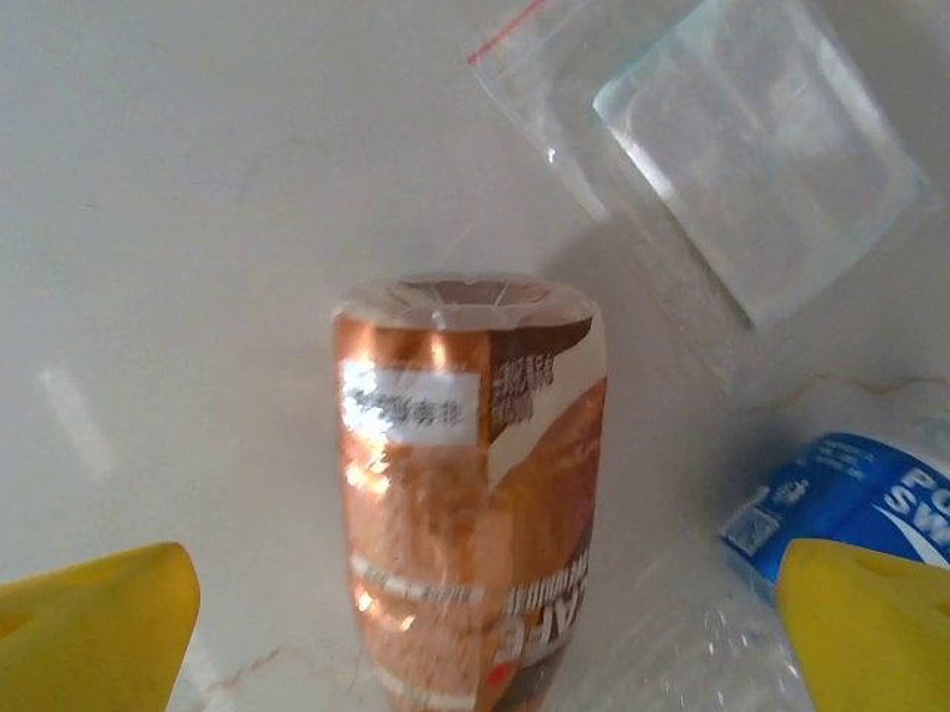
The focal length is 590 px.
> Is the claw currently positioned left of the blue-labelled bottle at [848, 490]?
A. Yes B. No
A
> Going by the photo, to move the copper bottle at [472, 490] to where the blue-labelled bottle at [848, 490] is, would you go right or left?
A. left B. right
B
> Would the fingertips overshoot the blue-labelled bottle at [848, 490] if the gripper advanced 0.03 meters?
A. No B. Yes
A
